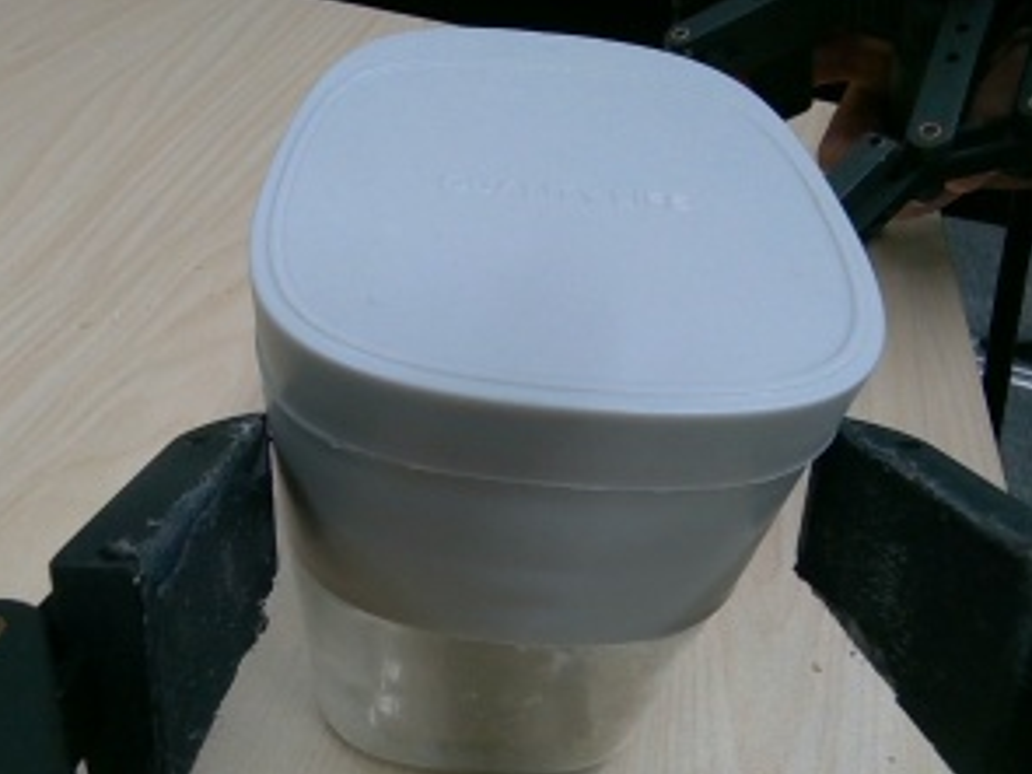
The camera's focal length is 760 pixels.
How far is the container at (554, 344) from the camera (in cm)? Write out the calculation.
True span ≈ 6.4 cm
Edge pixels: (267, 402), (851, 402)
Apparent span = 851 − 267 = 584 px
Depth = focal length × true span / apparent span = 760 × 6.4 / 584 = 8.3 cm
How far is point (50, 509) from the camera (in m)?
0.189
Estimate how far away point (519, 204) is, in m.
0.087
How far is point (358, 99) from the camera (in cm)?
11.6
